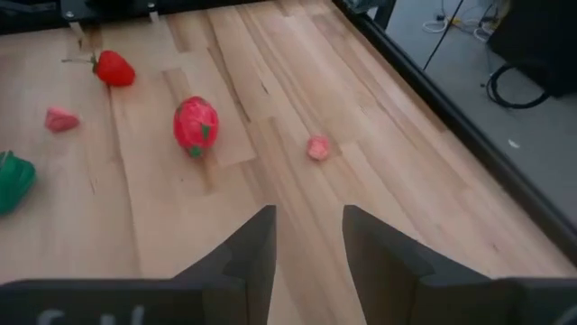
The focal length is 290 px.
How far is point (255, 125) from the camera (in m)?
0.35
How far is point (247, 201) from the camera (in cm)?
29.7
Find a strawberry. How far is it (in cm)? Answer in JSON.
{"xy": [114, 69], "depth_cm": 35.0}
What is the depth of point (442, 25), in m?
2.16
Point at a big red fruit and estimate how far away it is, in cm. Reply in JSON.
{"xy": [196, 125], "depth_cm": 29.1}
